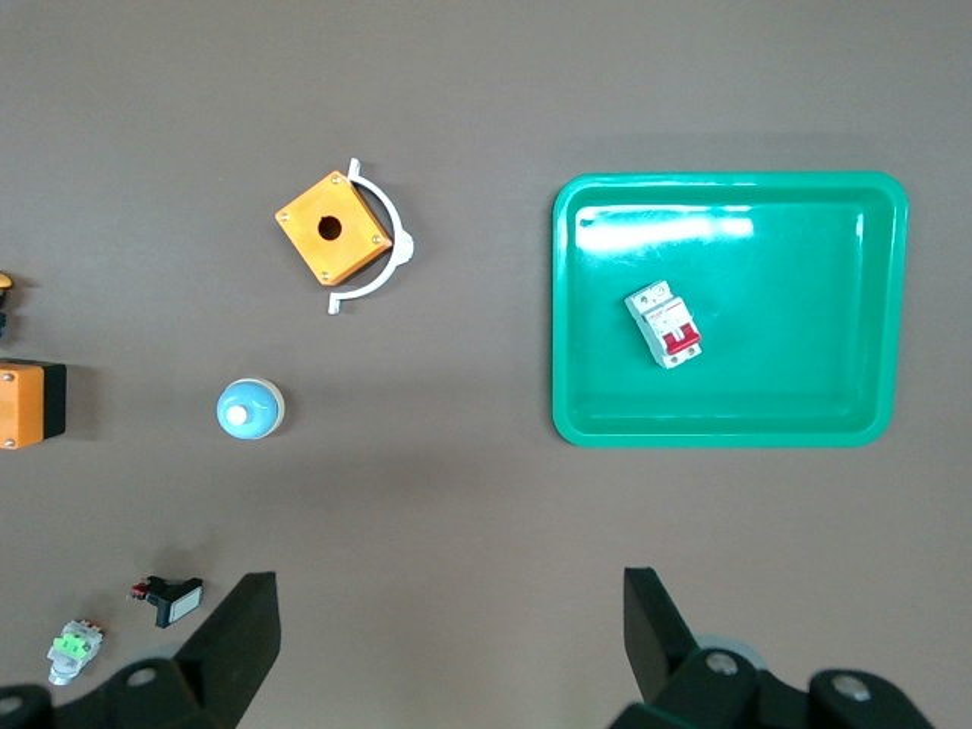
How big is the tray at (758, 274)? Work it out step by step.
True size ≈ 33.4 cm
Edges: (553, 309), (901, 309)
Apparent size = 901 - 553 = 348 px
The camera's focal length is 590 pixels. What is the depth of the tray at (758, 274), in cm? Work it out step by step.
Depth = focal length · true size / apparent size = 590 · 33.4 / 348 = 56.6 cm
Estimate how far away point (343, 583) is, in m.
0.640
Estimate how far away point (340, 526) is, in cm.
63.2
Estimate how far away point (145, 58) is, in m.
0.575
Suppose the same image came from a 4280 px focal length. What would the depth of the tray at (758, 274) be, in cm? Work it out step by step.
Depth = focal length · true size / apparent size = 4280 · 33.4 / 348 = 410.8 cm
